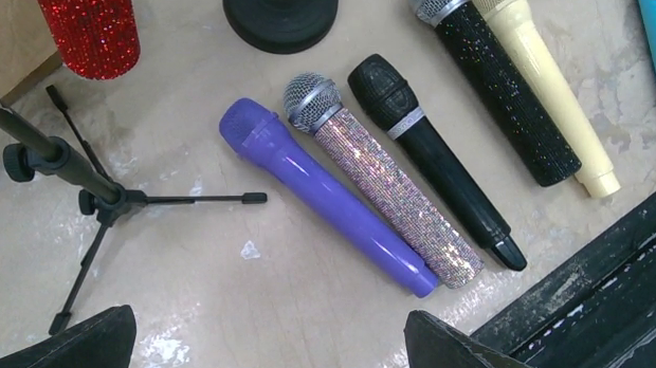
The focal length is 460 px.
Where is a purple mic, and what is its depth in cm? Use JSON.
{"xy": [256, 134], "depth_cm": 37.4}
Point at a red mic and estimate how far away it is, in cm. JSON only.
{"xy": [88, 12], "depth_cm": 19.3}
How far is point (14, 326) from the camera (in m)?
0.383
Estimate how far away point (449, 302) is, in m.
0.425
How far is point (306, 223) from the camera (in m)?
0.417
